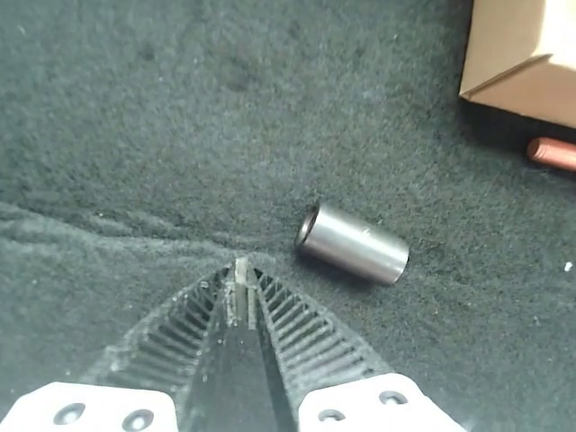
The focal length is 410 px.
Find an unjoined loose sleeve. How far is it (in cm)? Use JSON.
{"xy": [353, 243], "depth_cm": 12.7}
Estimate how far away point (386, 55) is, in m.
0.14
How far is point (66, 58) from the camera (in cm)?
12.8
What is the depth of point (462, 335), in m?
0.15
